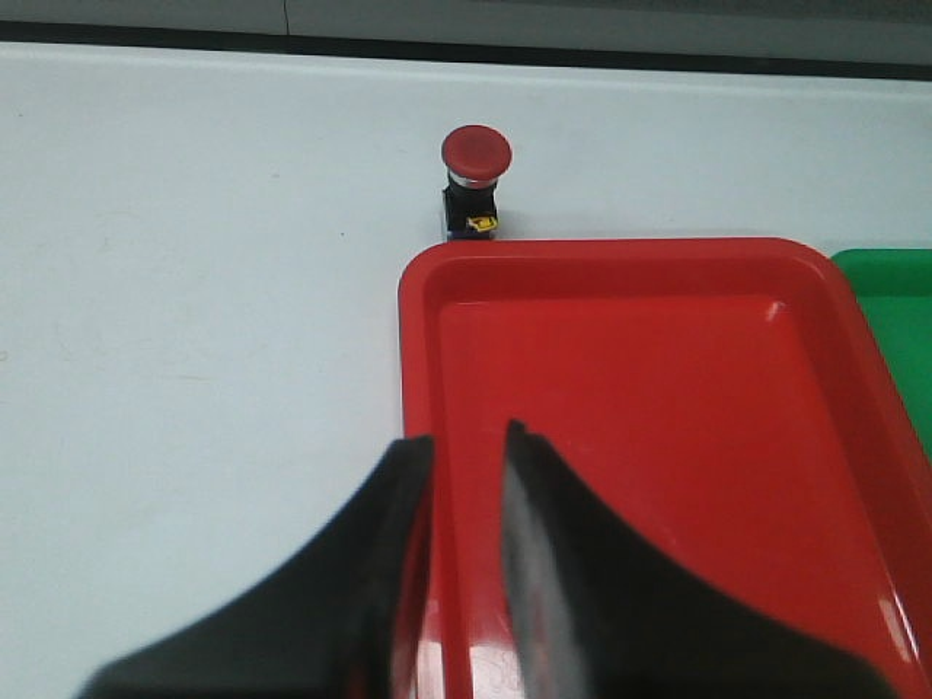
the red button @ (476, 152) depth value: 38.7 centimeters
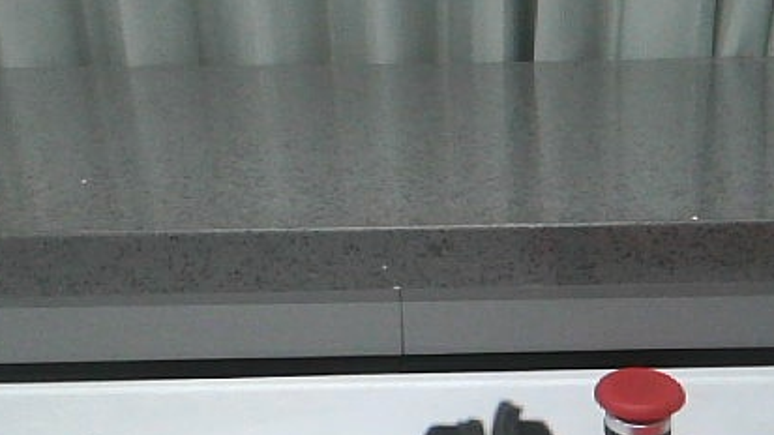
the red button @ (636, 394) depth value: 39.3 centimeters
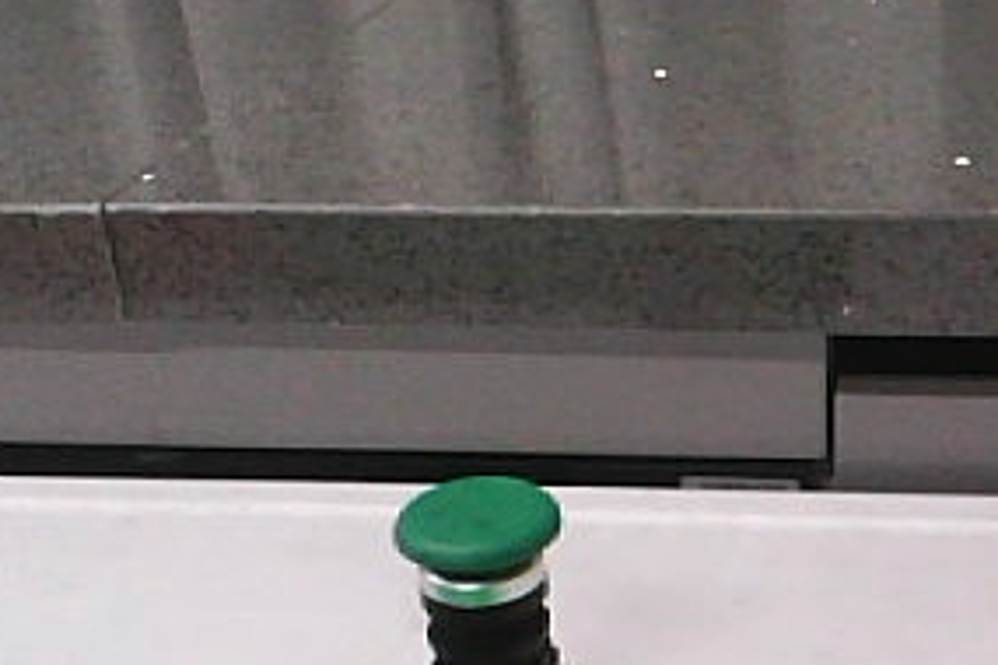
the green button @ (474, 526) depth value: 38.6 centimeters
